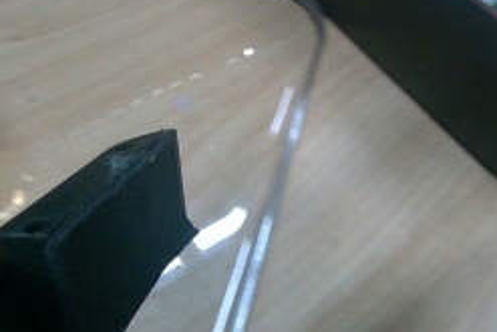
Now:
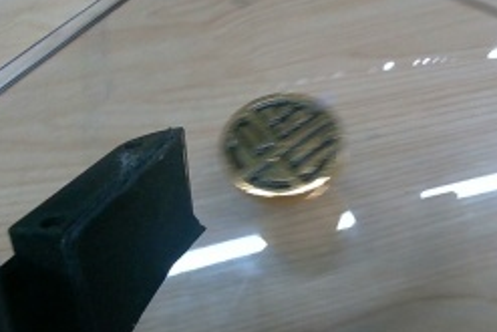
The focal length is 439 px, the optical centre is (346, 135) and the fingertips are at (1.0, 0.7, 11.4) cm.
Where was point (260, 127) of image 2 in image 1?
out of view
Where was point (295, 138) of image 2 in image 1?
out of view
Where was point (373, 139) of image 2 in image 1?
[29, 104]
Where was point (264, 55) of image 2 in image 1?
out of view
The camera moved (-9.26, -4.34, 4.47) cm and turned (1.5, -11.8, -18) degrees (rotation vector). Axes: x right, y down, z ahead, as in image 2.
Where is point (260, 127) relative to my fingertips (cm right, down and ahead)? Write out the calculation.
Same point in image 1: out of view, so can't triangulate
Depth by eye ≈ 12.0 cm
Right of the camera = (x - centre x) · depth / focal length = (260 - 346) · 12.0 / 439 = -2.4 cm
Down from the camera = (y - centre y) · depth / focal length = (127 - 135) · 12.0 / 439 = -0.2 cm
Offset = (right, down, depth) - fingertips = (-2.4, -0.2, 12.0) - (1.0, 0.7, 11.4) = (-3.4, -0.9, 0.6) cm
Between the fingers? maybe
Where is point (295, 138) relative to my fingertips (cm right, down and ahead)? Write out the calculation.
Same point in image 1: out of view, so can't triangulate
Depth by eye ≈ 11.9 cm
Right of the camera = (x - centre x) · depth / focal length = (295 - 346) · 11.9 / 439 = -1.4 cm
Down from the camera = (y - centre y) · depth / focal length = (138 - 135) · 11.9 / 439 = 0.1 cm
Offset = (right, down, depth) - fingertips = (-1.4, 0.1, 11.9) - (1.0, 0.7, 11.4) = (-2.4, -0.6, 0.5) cm
Between the fingers? maybe
